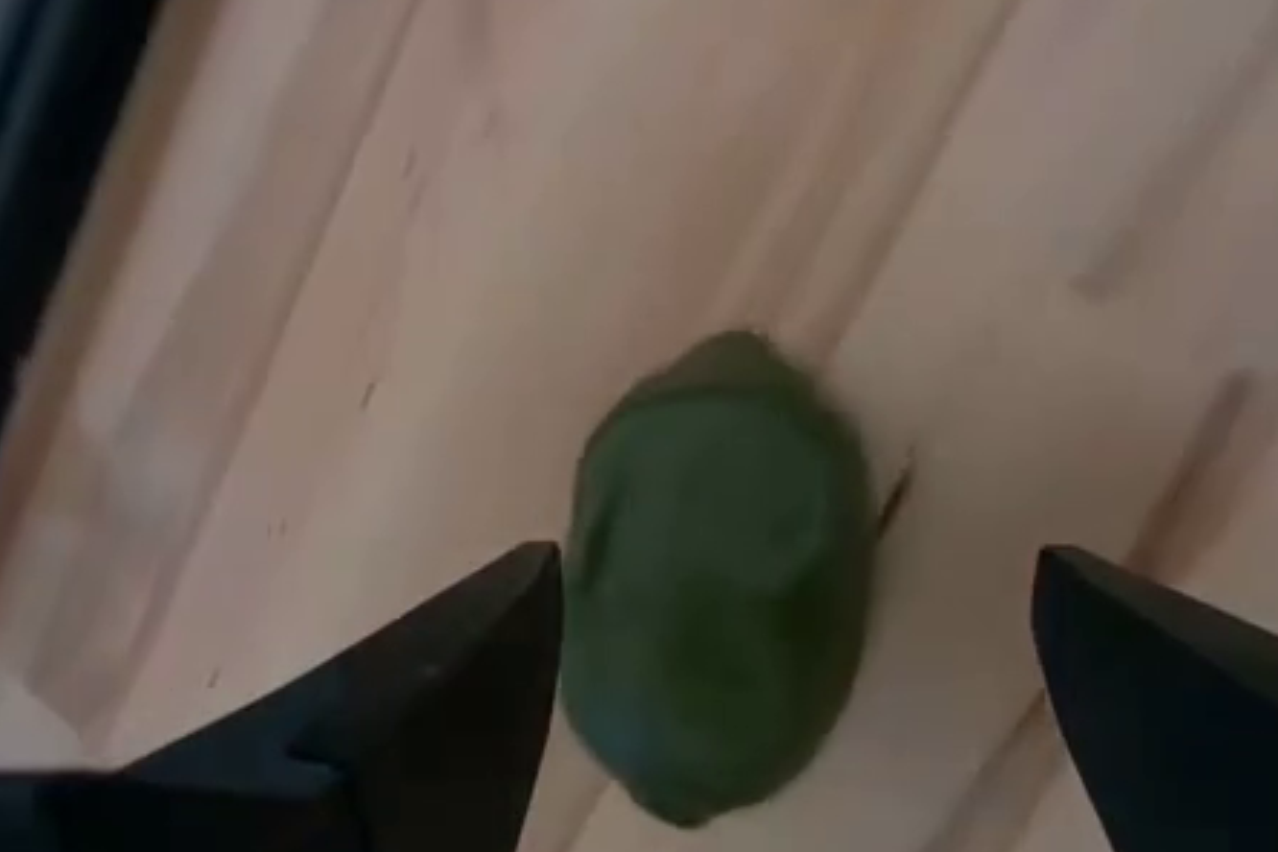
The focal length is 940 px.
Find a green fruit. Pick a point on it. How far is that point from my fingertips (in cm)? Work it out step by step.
Where the fingertips would meet: at (815, 595), depth ≈ 11.0 cm
Green fruit: at (721, 571), depth ≈ 14.1 cm
Ahead = object depth - fingertip depth = 14.1 - 11.0 = 3.1 cm
Right of the fingertips ≈ -1.1 cm
Down from the fingertips ≈ 0.2 cm
Straight-line distance = sqrt(ahead^2 + right^2 + down^2) = sqrt(3.1^2 + (-1.1)^2 + 0.2^2) = 3.3 cm
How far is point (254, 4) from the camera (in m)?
0.21
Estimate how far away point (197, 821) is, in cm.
4.4
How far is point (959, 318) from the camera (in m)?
0.16
